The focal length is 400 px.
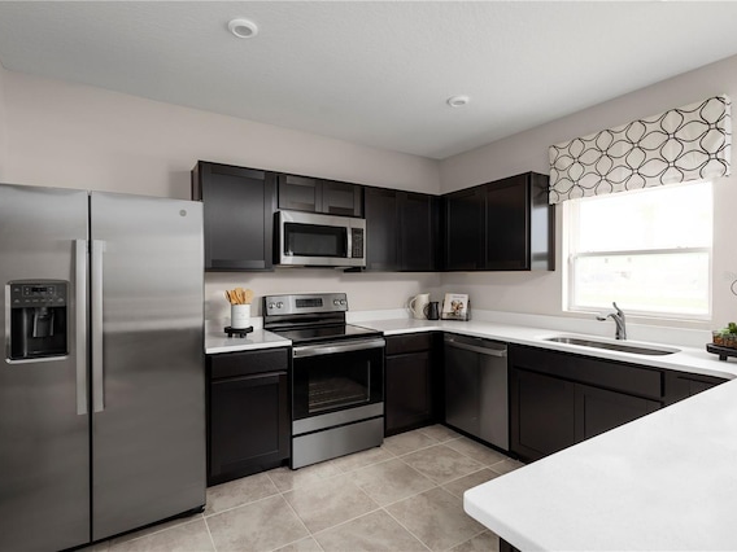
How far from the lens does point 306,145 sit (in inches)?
139

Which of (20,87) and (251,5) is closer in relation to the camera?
(251,5)

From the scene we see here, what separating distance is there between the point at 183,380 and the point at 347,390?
1217mm

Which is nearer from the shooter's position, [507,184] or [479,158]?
[507,184]

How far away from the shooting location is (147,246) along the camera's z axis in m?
2.05

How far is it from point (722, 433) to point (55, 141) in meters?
3.58

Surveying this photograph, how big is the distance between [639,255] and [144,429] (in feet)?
10.9

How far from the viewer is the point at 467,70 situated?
247 centimetres

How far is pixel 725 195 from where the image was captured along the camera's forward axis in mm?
2405

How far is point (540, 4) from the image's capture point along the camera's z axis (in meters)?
1.89

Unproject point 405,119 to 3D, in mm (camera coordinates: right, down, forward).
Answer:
(297, -1269, 3244)

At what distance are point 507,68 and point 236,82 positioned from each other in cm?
171

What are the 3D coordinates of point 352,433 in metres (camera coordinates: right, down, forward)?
(-0.12, 1.16, 2.93)

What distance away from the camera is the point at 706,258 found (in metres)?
2.54

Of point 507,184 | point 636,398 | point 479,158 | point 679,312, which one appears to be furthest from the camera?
point 479,158

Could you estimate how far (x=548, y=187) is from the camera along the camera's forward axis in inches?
129

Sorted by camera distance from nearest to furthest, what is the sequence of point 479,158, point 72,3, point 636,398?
point 72,3
point 636,398
point 479,158

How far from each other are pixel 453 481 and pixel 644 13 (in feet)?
9.09

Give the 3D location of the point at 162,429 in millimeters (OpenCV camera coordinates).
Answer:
(-1100, 822, 2093)

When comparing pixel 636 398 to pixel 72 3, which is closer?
pixel 72 3

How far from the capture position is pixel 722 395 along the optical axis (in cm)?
153

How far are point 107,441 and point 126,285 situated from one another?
30.8 inches

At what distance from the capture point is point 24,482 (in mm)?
1775
